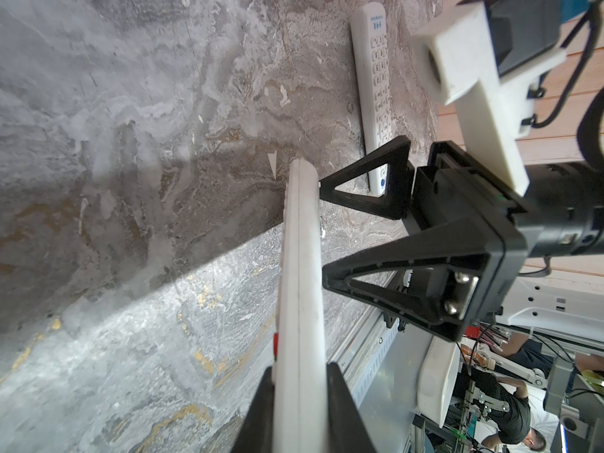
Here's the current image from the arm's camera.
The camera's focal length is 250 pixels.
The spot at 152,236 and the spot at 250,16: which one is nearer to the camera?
The spot at 152,236
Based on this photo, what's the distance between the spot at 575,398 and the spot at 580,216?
863mm
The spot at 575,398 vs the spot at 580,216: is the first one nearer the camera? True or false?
False
